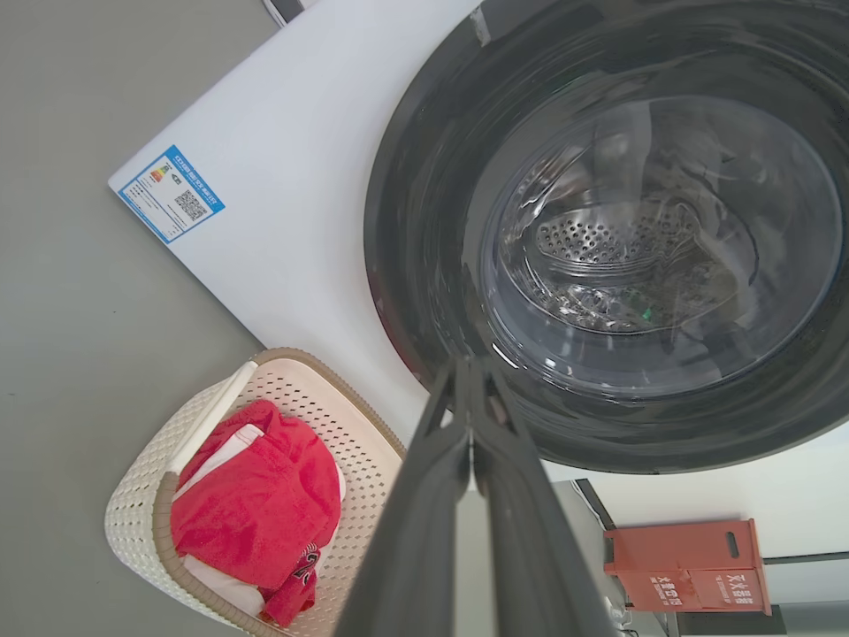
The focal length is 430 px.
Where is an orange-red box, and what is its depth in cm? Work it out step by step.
Location: (686, 567)
Opposite edges: (617, 576), (762, 566)
Apparent span = √((762 − 617)² + (576 − 566)²) = 145 px
Actual span ≈ 36.6 cm
Depth = focal length × actual span ÷ apparent span = 430 × 36.6 ÷ 145 = 108.5 cm
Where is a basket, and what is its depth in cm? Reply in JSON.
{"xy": [282, 377], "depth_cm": 45.5}
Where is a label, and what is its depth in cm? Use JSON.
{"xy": [168, 195], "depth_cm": 42.3}
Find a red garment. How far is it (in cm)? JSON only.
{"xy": [254, 514], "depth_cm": 40.4}
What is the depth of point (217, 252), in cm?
46.1
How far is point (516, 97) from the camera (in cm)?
29.1
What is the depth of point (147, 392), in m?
0.43
